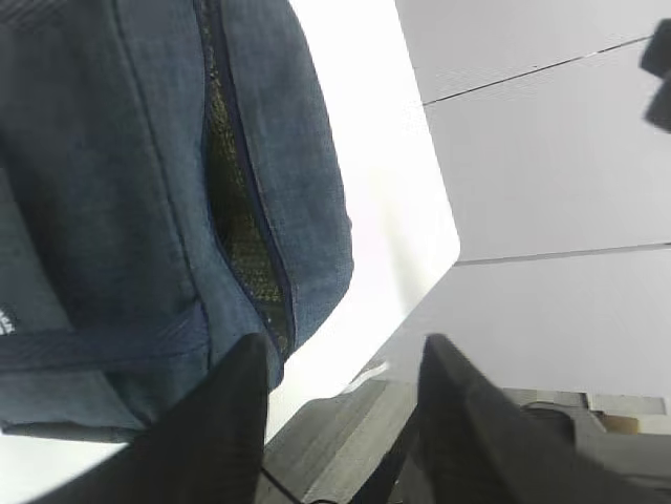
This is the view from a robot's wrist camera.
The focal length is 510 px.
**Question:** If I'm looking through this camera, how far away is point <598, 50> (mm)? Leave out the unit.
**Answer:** 688

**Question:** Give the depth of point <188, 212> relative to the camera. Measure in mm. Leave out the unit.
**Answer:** 174

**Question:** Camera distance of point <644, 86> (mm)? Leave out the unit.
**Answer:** 673

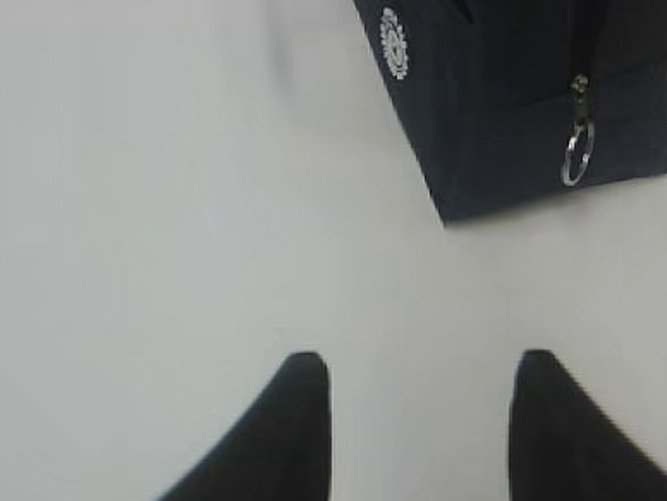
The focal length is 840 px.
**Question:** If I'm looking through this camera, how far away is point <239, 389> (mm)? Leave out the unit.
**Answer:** 383

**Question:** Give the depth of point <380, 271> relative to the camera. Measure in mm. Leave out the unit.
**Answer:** 404

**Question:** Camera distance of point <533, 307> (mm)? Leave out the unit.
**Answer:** 380

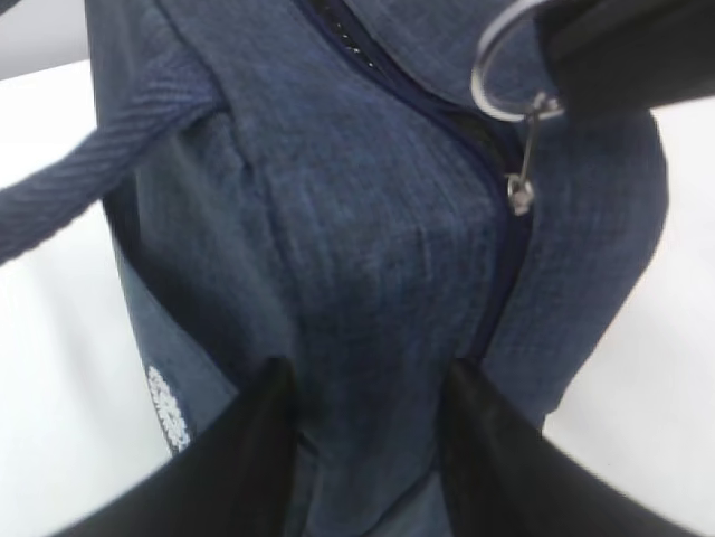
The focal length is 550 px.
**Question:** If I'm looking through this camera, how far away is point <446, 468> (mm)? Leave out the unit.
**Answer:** 109

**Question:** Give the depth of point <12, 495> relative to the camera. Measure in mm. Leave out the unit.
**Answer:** 258

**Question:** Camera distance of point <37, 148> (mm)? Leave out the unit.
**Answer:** 395

